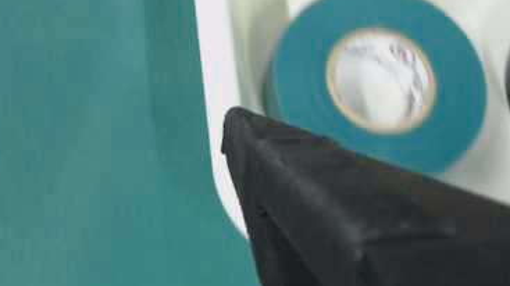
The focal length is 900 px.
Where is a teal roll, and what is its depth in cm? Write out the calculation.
Location: (373, 79)
Edges: (284, 35), (484, 111)
Size in pixels = √((484 - 284)² + (111 - 35)²) = 214 px
Actual size ≈ 7.1 cm
Distance = focal length · actual size / size in pixels = 900 · 7.1 / 214 = 29.9 cm
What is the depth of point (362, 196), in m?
0.104
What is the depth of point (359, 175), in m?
0.111
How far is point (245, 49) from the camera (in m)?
0.318
